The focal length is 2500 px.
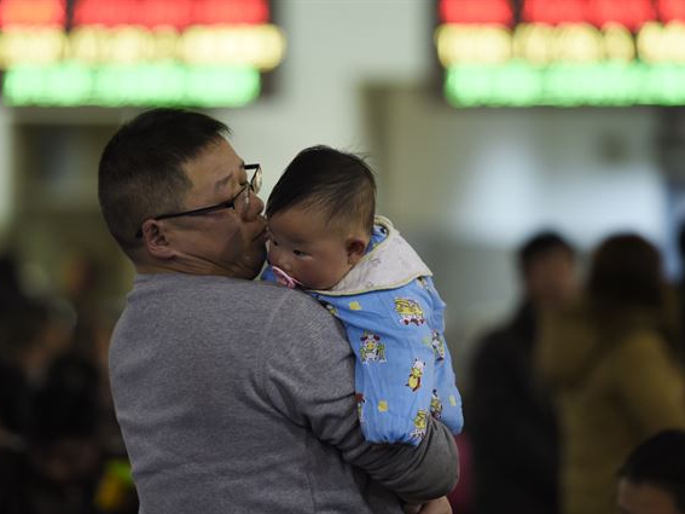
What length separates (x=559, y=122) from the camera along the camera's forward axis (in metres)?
17.1

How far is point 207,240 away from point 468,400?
6609 millimetres

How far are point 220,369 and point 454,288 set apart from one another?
13.6 metres

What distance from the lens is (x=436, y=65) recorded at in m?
9.55

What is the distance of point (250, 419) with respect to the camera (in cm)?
349

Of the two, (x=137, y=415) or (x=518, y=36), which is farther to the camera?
(x=518, y=36)

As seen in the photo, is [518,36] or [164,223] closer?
[164,223]

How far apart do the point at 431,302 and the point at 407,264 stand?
79 mm

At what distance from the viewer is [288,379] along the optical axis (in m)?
3.43

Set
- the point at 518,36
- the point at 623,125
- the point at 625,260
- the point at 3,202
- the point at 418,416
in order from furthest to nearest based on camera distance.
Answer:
the point at 3,202
the point at 623,125
the point at 518,36
the point at 625,260
the point at 418,416

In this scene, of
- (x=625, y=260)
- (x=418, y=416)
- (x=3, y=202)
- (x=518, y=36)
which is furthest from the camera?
(x=3, y=202)

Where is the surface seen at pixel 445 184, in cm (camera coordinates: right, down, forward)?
(71, -50, 1721)

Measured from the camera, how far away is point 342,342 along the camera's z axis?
3.48 meters

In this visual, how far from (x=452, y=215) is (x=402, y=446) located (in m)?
13.7

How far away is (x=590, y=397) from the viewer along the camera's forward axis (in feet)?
22.2

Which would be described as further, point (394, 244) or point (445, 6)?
point (445, 6)

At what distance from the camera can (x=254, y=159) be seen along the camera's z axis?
1380cm

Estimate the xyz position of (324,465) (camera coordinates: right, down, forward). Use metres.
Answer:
(-0.03, 0.29, 3.53)

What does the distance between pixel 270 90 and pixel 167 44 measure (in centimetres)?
45

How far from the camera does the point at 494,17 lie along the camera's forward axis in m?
9.53

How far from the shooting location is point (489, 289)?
17.3 meters

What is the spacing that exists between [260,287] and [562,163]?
13616 millimetres

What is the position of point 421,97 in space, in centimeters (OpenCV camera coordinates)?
(52, -106, 1668)
